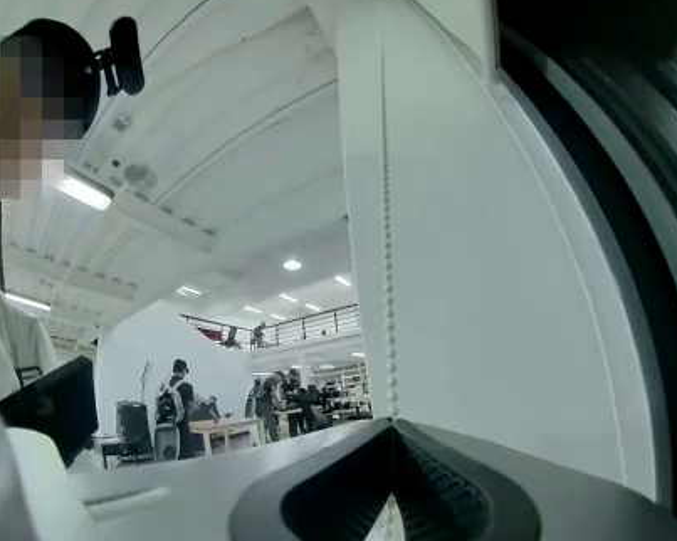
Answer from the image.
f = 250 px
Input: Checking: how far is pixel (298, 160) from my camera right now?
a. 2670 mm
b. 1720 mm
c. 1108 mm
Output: b. 1720 mm
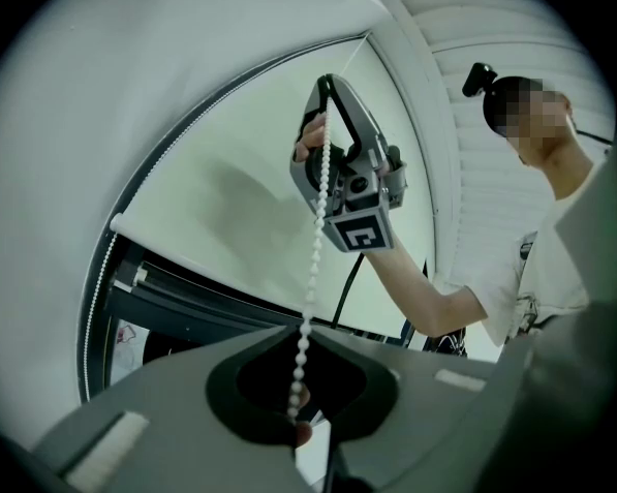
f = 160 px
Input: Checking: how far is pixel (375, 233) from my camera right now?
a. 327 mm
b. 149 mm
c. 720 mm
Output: b. 149 mm
